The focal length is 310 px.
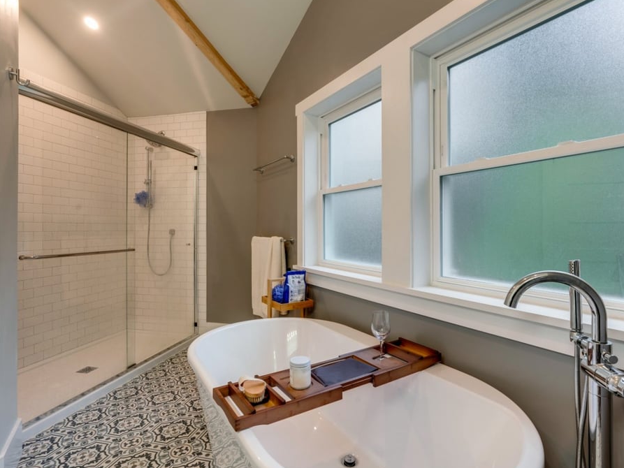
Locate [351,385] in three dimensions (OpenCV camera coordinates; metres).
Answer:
(0.15, 0.55, 1.14)

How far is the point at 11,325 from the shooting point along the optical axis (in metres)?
1.71

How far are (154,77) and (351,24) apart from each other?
7.65ft

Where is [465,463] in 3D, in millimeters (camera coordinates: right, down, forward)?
(528, 789, 1056)

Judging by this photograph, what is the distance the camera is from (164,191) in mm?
3490

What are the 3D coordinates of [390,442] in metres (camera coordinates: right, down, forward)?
(0.34, 0.90, 1.34)

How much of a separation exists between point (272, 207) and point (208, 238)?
1009 mm

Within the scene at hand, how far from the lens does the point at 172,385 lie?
2.51 metres

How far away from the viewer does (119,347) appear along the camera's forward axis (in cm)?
296

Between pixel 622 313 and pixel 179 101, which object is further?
pixel 179 101

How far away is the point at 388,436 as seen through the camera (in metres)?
1.35

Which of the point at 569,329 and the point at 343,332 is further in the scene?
the point at 343,332

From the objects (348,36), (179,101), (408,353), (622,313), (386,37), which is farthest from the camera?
(179,101)

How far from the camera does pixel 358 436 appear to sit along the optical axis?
4.85 feet

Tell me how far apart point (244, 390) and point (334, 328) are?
0.92m

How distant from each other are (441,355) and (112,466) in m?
1.76

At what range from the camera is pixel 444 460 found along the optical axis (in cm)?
113

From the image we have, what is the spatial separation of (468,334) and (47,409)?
8.42ft

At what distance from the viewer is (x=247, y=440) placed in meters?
0.90

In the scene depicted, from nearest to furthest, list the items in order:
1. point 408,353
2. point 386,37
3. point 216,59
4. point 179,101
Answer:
point 408,353 → point 386,37 → point 216,59 → point 179,101

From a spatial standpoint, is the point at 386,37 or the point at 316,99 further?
the point at 316,99

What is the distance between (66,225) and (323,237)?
239 cm

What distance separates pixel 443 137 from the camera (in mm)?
1512
